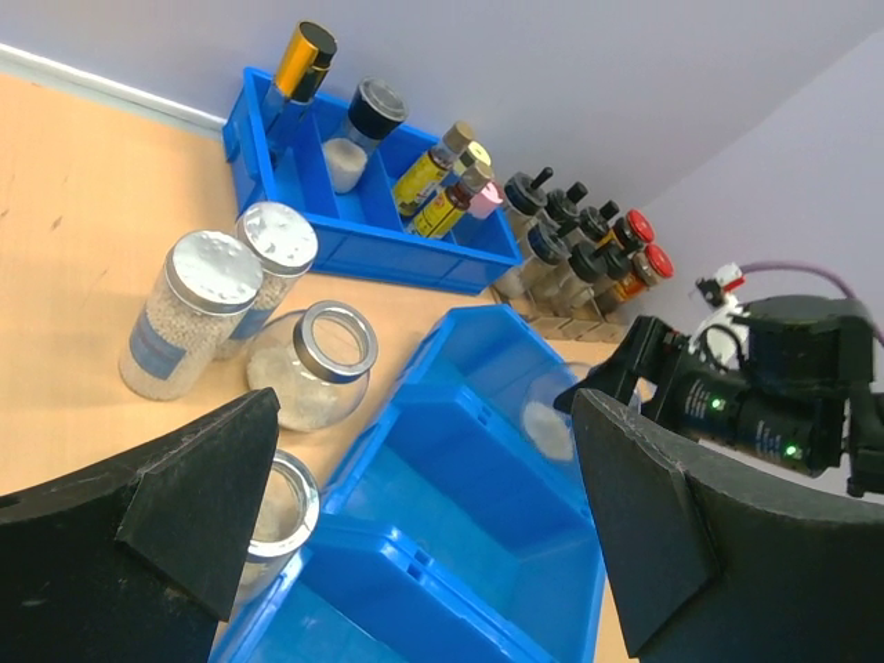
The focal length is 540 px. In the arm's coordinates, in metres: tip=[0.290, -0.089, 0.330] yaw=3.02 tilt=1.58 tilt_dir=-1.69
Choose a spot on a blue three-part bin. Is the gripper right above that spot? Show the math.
Blue three-part bin: pixel (452, 551)
Going straight down, the gripper lands at: (149, 616)
Offset right in the image ≈ 0.248 m
Offset up in the image ≈ 0.088 m
Image right, in the arm's axes = (cos(yaw), sin(yaw)) = (cos(3.02), sin(3.02)) = (-0.993, 0.121)
Image up, in the arm's axes = (-sin(yaw), cos(yaw)) = (-0.121, -0.993)
Move = offset right × image right + offset up × image up = 0.248 × (-0.993, 0.121) + 0.088 × (-0.121, -0.993) = (-0.257, -0.057) m
Goal = tip + move = (0.290, -0.089) + (-0.257, -0.057) = (0.033, -0.146) m
Length of the move = √((-0.257)² + (-0.057)²) = 0.263 m
Lined up (within 0.02 m)? 0.263 ≥ 0.02, so no
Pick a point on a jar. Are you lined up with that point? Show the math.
Jar: pixel (207, 286)
Going straight down, the gripper lands at: (149, 616)
Offset right in the image ≈ -0.049 m (as if seen from straight overhead; perspective puts the point's pixel right of the landing spot)
Offset up in the image ≈ 0.151 m
Image right, in the arm's axes = (cos(yaw), sin(yaw)) = (cos(3.02), sin(3.02)) = (-0.993, 0.121)
Image up, in the arm's axes = (-sin(yaw), cos(yaw)) = (-0.121, -0.993)
Move = offset right × image right + offset up × image up = -0.049 × (-0.993, 0.121) + 0.151 × (-0.121, -0.993) = (0.030, -0.156) m
Goal = tip + move = (0.290, -0.089) + (0.030, -0.156) = (0.320, -0.245) m
Length of the move = √(0.030² + (-0.156)²) = 0.159 m
Lined up (within 0.02 m)? 0.159 ≥ 0.02, so no
